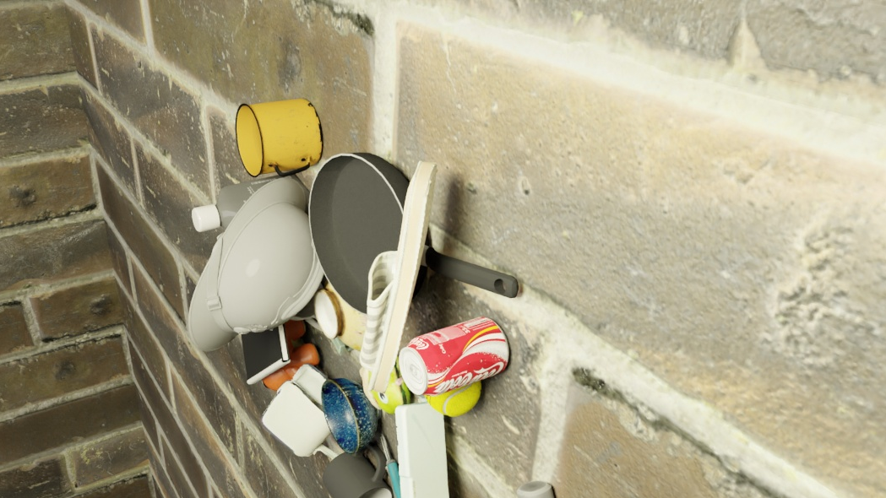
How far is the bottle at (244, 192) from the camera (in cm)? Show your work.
Endpoints: (192, 222), (295, 175)
Real size: about 16.9 cm
Size in the image = sqrt((295 - 192)^2 + (222 - 175)^2) = 113 px
Focal length: about 780 px
Distance = focal length * real size / size in the image = 780 * 16.9 / 113 = 116.7 cm
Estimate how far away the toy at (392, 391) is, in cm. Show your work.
Endpoints: (364, 368), (390, 414)
Real size: about 7.2 cm
Size in the image = sqrt((390 - 364)^2 + (414 - 368)^2) = 53 px
Distance = focal length * real size / size in the image = 780 * 7.2 / 53 = 106.0 cm
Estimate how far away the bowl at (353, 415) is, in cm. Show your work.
Endpoints: (326, 380), (365, 446)
Real size: about 11.4 cm
Size in the image = sqrt((365 - 326)^2 + (446 - 380)^2) = 77 px
Distance = focal length * real size / size in the image = 780 * 11.4 / 77 = 115.5 cm
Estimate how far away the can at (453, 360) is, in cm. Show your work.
Endpoints: (400, 374), (506, 339)
Real size: about 11.7 cm
Size in the image = sqrt((506 - 400)^2 + (374 - 339)^2) = 112 px
Distance = focal length * real size / size in the image = 780 * 11.7 / 112 = 81.5 cm
